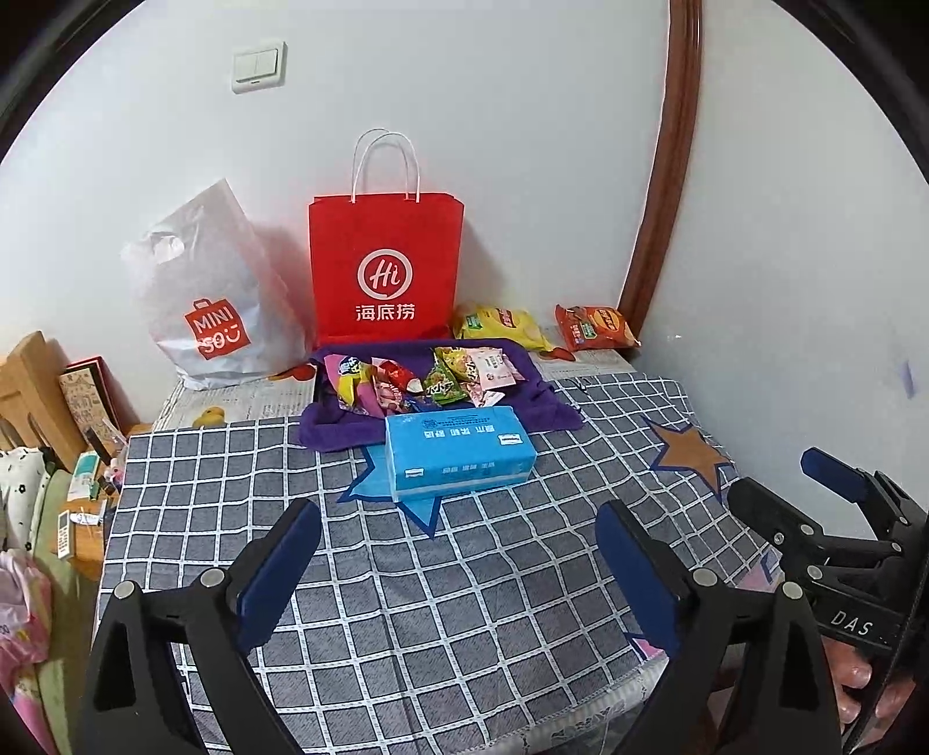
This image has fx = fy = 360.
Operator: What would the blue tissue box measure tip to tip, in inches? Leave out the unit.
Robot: 6.1
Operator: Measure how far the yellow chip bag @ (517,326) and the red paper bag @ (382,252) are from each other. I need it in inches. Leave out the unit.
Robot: 11.8
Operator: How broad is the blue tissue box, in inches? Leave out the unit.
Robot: 3.7
